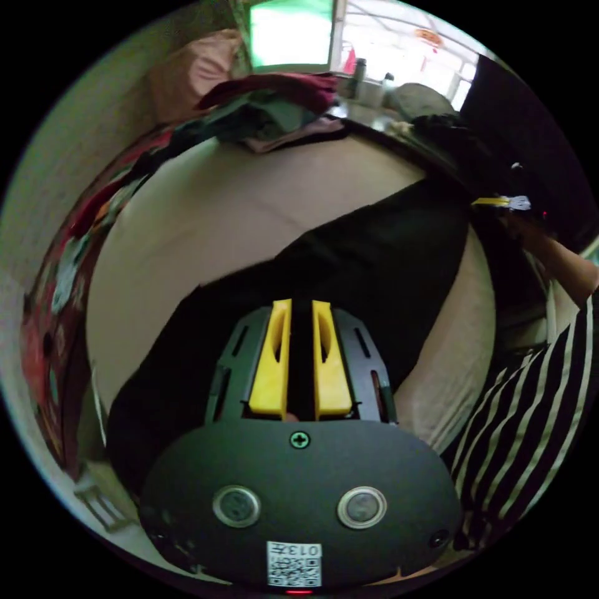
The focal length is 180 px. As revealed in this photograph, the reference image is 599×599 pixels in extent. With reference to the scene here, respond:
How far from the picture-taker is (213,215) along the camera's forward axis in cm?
31.5

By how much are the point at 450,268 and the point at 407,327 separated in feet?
0.629

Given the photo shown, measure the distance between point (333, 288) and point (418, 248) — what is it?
0.204m

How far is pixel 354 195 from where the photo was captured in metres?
0.337

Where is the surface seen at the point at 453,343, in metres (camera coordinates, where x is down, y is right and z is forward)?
(0.072, 0.280, 0.250)

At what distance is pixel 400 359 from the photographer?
9.27 inches

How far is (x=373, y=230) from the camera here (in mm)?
297

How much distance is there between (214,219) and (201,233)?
0.131 ft

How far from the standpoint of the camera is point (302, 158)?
0.377 metres

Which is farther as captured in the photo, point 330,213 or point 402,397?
point 330,213

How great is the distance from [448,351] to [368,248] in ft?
0.788

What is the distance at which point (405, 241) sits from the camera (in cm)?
29.2

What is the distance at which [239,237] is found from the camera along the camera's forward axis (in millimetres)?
299

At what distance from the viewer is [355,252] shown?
281mm

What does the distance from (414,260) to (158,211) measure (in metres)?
0.607

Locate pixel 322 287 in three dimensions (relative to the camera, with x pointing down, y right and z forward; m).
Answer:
(-0.026, 0.029, 0.262)

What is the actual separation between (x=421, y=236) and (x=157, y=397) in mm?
572

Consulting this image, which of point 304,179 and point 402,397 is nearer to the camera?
point 402,397

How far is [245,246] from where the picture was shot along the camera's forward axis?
0.293 m

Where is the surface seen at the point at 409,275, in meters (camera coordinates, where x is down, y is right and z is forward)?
(-0.051, 0.186, 0.272)
